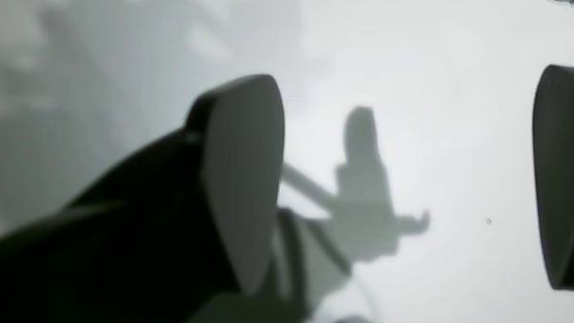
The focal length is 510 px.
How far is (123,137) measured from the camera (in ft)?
1.25

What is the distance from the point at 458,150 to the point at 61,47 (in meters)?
0.28

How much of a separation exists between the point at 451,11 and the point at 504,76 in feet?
0.21

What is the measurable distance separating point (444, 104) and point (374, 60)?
60mm

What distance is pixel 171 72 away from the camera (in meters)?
0.38

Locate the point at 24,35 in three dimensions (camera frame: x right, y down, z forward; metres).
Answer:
(-0.166, -0.084, 0.388)

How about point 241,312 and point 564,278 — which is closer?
point 564,278

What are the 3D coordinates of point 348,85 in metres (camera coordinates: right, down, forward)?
(0.044, -0.055, 0.369)

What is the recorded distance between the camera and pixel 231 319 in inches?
14.99

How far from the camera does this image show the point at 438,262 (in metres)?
0.37

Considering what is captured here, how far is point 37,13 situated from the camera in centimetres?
38.7

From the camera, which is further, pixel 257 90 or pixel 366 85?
pixel 366 85

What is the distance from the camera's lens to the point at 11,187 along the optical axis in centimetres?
38.9

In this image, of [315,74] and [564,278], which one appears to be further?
[315,74]

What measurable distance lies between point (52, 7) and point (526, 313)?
15.67 inches

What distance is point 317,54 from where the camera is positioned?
1.213 feet

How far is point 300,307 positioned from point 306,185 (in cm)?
8.7

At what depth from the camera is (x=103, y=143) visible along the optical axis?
0.38m

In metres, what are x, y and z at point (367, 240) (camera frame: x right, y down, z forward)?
(0.059, 0.058, 0.372)

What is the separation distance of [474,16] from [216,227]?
330 mm

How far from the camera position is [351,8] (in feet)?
1.21
